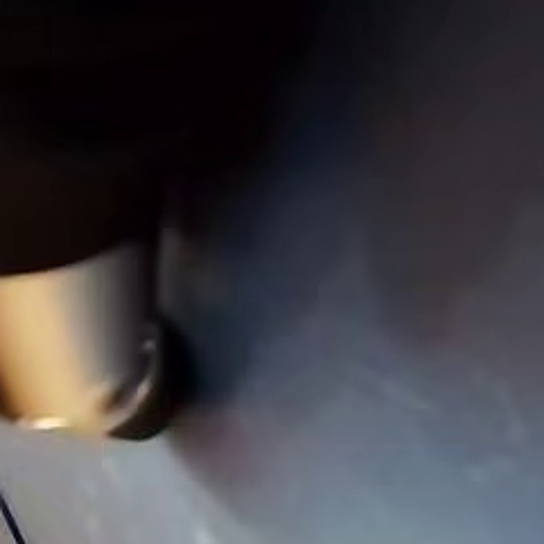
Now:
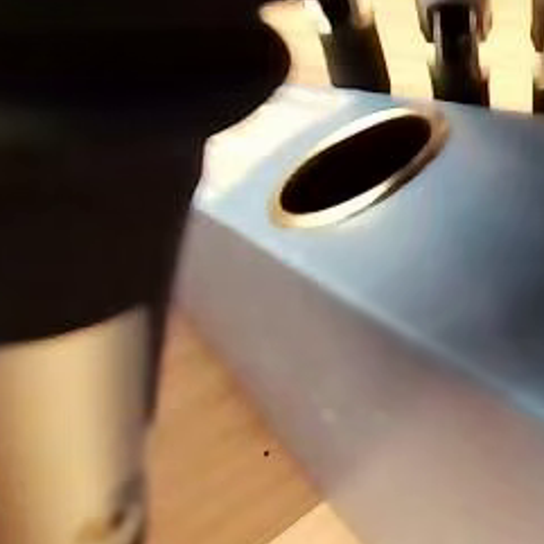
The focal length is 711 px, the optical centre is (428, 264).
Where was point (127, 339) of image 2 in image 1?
moved
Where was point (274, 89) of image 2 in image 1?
moved
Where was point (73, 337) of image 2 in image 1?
moved
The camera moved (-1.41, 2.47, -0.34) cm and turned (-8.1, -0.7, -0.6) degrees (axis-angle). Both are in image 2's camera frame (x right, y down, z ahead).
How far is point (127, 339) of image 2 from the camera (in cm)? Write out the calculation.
Match in image 1: it moved, so can't triangulate
Depth ≈ 8.8 cm
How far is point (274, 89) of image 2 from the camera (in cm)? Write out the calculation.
Match in image 1: it moved, so can't triangulate
Depth ≈ 7.6 cm
